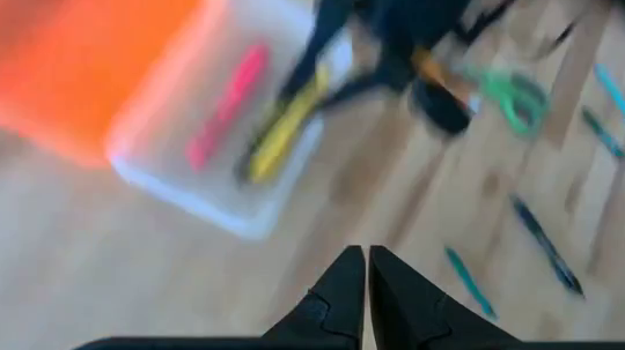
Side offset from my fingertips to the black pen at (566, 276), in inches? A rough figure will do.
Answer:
10 inches to the right
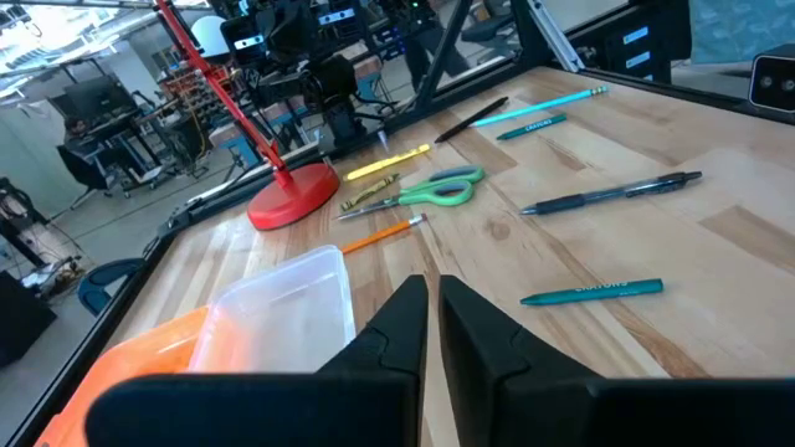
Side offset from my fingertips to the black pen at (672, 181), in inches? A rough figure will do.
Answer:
8 inches to the right
